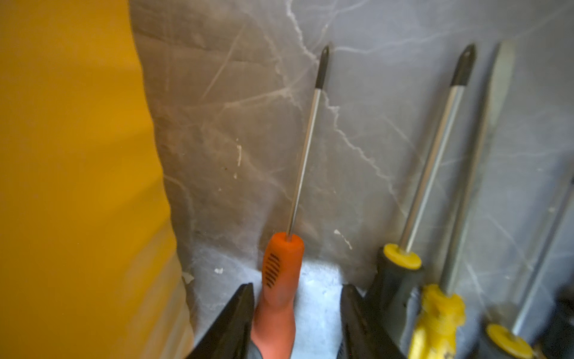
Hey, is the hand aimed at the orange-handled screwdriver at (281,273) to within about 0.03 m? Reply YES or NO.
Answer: YES
